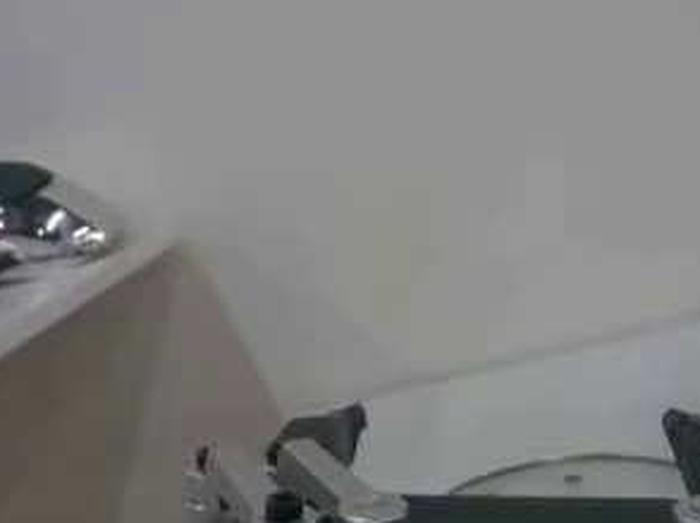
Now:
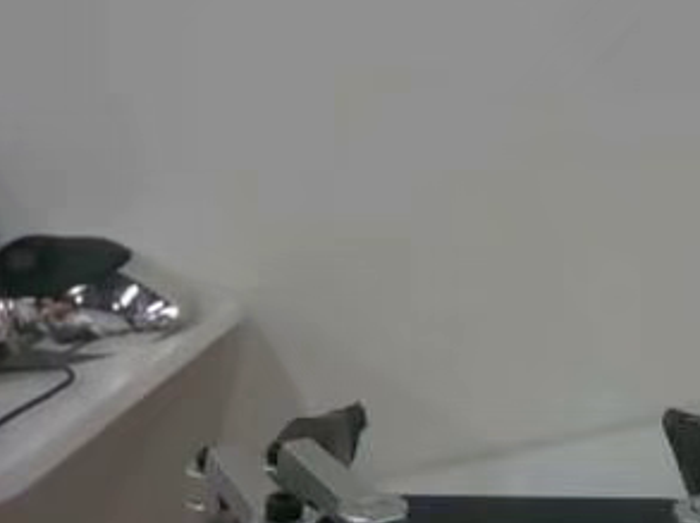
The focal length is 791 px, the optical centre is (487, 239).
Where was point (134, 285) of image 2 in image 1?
[59, 210]
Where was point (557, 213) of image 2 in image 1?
[492, 134]
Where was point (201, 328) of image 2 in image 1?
[130, 251]
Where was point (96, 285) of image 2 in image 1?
[16, 208]
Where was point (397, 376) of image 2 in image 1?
[333, 301]
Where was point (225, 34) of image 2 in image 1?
out of view
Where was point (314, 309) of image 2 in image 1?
[246, 234]
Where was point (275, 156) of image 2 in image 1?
[203, 76]
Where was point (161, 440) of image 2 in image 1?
[92, 372]
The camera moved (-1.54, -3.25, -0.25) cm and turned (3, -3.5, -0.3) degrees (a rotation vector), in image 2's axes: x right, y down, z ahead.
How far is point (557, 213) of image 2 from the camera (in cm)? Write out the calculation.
Same point in image 1: (492, 134)
Lens distortion: small
With the camera's turn undone = (492, 134) rotated by (-3, 3.5, 0.3) degrees = (541, 176)
Disparity in y = 176 - 213 = -37 px
Pixels from centre = 176 - 239 = -63 px
Depth = (focal length * move down - pixels from centre * move ahead) / disparity = (791 * (-3.25) - (-63) * (-0.25)) / (-37) = (-2570.75 - 15.75) / (-37) = -2586.5 / (-37) = 69.9 cm
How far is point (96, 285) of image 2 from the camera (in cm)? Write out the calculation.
Same point in image 1: (16, 208)
Lens distortion: small
With the camera's turn undone = (16, 208) rotated by (-3, 3.5, 0.3) degrees = (80, 248)
Disparity in y = 248 - 285 = -37 px
Pixels from centre = 248 - 239 = 9 px
Depth = (focal length * move down - pixels from centre * move ahead) / disparity = (791 * (-3.25) - 9 * (-0.25)) / (-37) = (-2570.75 - (-2.25)) / (-37) = -2568.5 / (-37) = 69.4 cm
